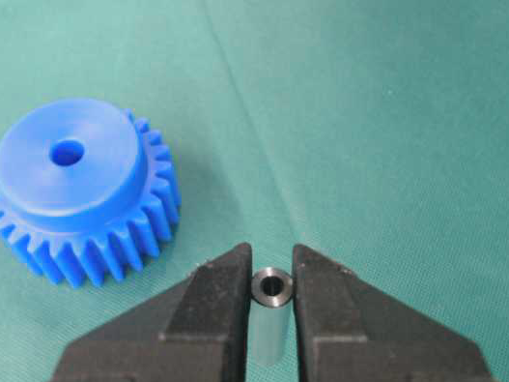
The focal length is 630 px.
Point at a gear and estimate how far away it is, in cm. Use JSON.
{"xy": [82, 195], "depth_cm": 24.2}
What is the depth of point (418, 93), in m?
0.32
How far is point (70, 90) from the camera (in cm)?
32.8
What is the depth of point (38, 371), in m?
0.25
